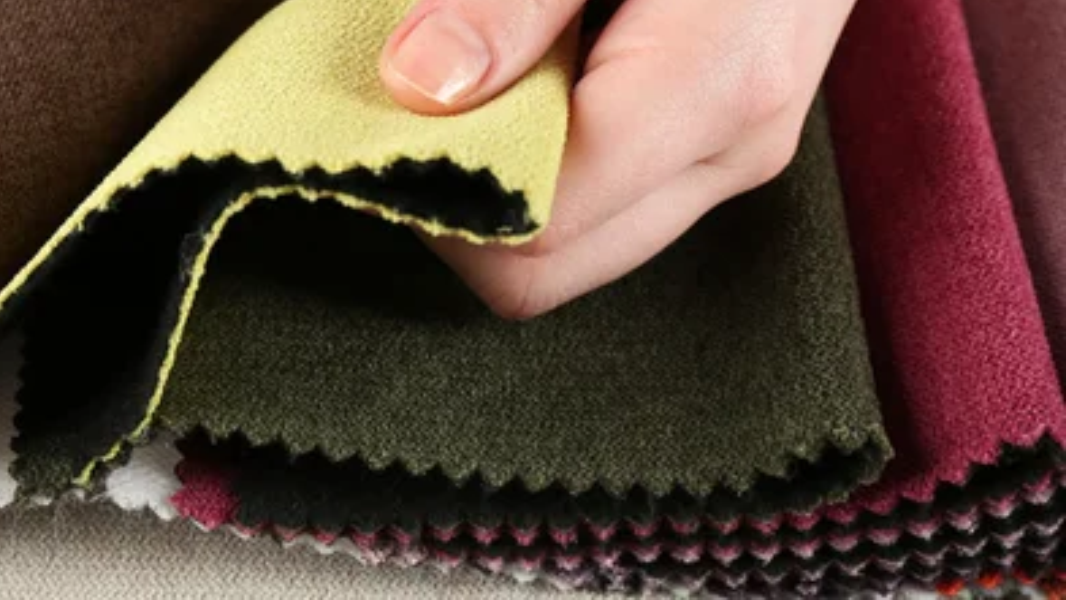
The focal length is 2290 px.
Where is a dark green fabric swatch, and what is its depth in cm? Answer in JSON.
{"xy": [557, 384], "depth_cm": 39.4}
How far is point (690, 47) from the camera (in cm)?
38.1
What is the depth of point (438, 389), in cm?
39.0
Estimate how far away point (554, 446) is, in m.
0.39
